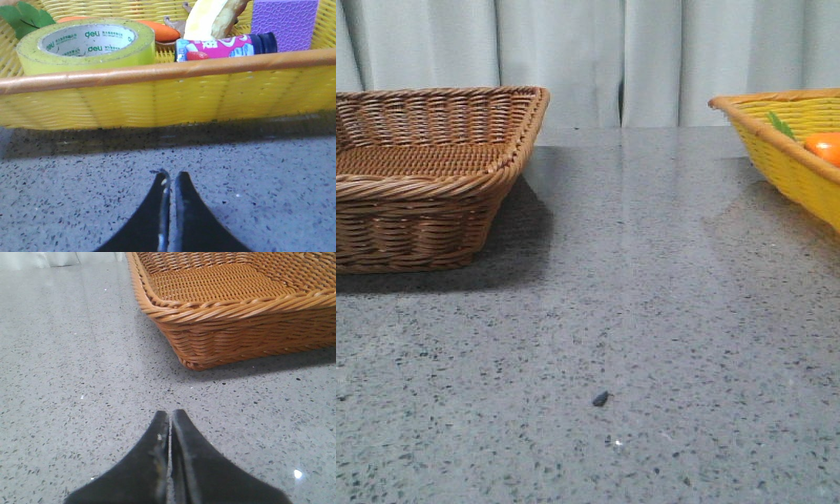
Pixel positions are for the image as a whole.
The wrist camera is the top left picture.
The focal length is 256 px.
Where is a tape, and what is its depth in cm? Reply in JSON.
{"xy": [86, 46], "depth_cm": 26.2}
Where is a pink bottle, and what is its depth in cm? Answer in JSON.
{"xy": [225, 46], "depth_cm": 20.7}
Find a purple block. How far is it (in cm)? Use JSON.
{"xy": [283, 23], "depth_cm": 26.3}
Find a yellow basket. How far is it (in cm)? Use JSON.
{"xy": [157, 99], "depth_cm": 16.3}
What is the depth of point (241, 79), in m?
0.15
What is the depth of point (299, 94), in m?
0.17
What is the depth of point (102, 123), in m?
0.19
